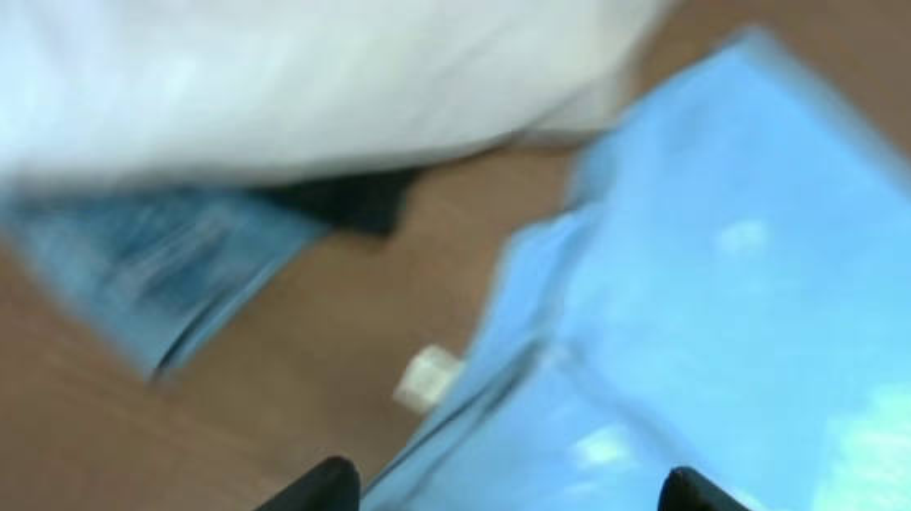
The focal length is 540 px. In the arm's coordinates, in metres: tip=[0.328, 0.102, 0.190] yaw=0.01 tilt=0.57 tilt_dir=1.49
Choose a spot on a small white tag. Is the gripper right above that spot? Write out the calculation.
Small white tag: at (433, 372)
Spot straight below the gripper: (489, 401)
Error right in the image ≈ -0.030 m
Error up in the image ≈ 0.015 m
Image right, in the arm's axes = (cos(yaw), sin(yaw)) = (cos(0.01), sin(0.01)) = (1.000, 0.010)
Image up, in the arm's axes = (-sin(yaw), cos(yaw)) = (-0.010, 1.000)
Move = error right × image right + error up × image up = -0.030 × (1.000, 0.010) + 0.015 × (-0.010, 1.000) = (-0.030, 0.015) m
New position = tip + move = (0.328, 0.102) + (-0.030, 0.015) = (0.298, 0.117) m
Length of the move = √((-0.030)² + 0.015²) = 0.034 m
Lined up (within 0.02 m)? 0.034 ≥ 0.02, so no
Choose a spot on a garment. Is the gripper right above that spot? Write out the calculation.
Garment: at (762, 321)
Spot straight below the gripper: (489, 401)
Error right in the image ≈ 0.153 m
Error up in the image ≈ 0.045 m
Image right, in the arm's axes = (cos(yaw), sin(yaw)) = (cos(0.01), sin(0.01)) = (1.000, 0.010)
Image up, in the arm's axes = (-sin(yaw), cos(yaw)) = (-0.010, 1.000)
Move = error right × image right + error up × image up = 0.153 × (1.000, 0.010) + 0.045 × (-0.010, 1.000) = (0.153, 0.047) m
New position = tip + move = (0.328, 0.102) + (0.153, 0.047) = (0.481, 0.149) m
Length of the move = √(0.153² + 0.047²) = 0.160 m
Lined up (within 0.02 m)? 0.160 ≥ 0.02, so no
